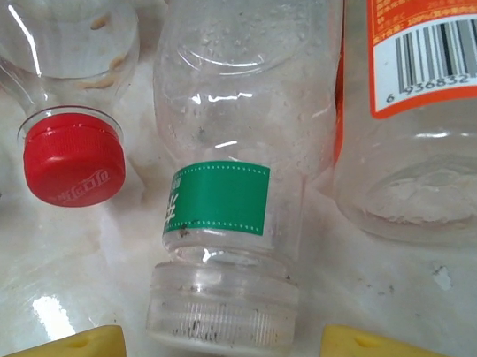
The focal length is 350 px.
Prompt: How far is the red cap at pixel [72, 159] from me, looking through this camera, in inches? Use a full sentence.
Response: From the viewpoint of this photo, the red cap at pixel [72, 159] is 3.9 inches away.

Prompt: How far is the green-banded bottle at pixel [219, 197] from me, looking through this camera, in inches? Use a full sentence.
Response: From the viewpoint of this photo, the green-banded bottle at pixel [219, 197] is 3.4 inches away.

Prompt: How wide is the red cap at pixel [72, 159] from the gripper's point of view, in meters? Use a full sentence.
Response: The width of the red cap at pixel [72, 159] is 0.028 meters.

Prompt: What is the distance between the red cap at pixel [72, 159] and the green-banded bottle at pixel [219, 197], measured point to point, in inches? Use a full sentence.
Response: The actual distance between the red cap at pixel [72, 159] and the green-banded bottle at pixel [219, 197] is close to 1.8 inches.

